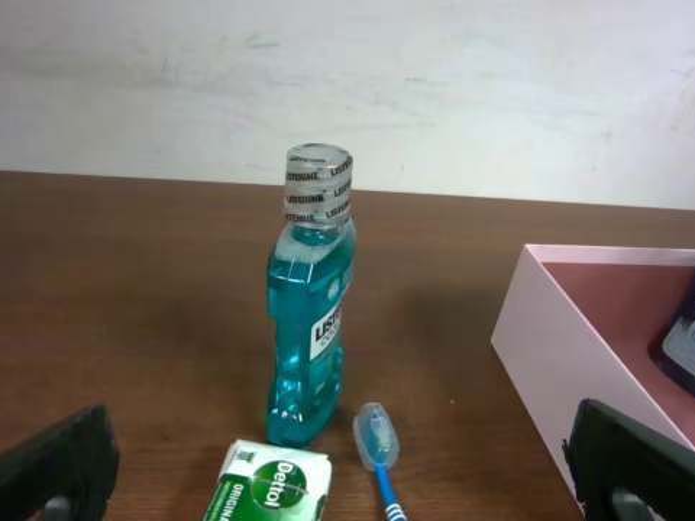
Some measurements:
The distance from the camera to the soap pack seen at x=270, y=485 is 8.9 in.
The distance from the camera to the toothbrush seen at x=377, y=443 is 10.6 in.
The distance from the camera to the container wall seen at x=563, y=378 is 11.3 in.
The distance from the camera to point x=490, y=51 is 21.8 in.
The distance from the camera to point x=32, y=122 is 22.0 in.
